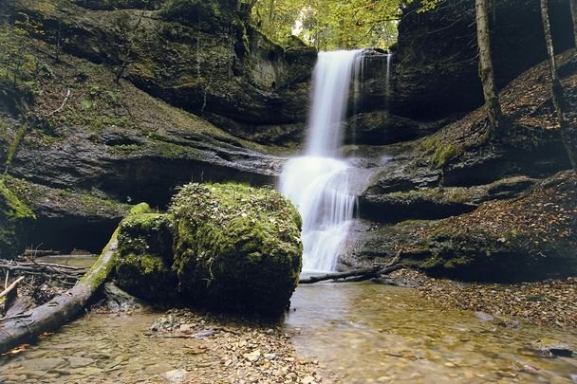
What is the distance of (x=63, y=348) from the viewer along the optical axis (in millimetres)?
4156

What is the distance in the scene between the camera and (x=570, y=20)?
12680mm

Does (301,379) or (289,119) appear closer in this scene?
(301,379)

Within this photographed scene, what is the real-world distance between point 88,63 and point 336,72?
39.4ft

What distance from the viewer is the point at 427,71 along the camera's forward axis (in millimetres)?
15977

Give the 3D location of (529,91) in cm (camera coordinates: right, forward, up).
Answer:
(816, 1166, 341)

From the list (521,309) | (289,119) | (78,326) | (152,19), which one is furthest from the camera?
(289,119)

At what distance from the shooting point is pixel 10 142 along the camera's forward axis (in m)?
10.1

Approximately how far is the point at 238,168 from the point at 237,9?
10118 millimetres

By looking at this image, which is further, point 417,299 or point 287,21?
point 287,21

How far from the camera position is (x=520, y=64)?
14.1 m

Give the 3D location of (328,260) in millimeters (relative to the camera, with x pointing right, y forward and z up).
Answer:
(1327, 11312, -2249)

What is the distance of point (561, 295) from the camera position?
676 centimetres

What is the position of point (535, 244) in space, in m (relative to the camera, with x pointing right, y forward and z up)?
(5.64, 7.84, -1.19)

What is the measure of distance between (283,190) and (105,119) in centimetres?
726

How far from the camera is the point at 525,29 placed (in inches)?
531

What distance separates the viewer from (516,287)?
25.0ft

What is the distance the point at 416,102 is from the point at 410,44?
9.10ft

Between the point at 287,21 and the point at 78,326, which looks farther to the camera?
the point at 287,21

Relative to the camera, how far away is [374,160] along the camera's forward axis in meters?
16.7

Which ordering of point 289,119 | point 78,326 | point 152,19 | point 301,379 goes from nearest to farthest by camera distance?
point 301,379, point 78,326, point 152,19, point 289,119

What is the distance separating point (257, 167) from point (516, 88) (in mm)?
10209

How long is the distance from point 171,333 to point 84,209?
7543 mm
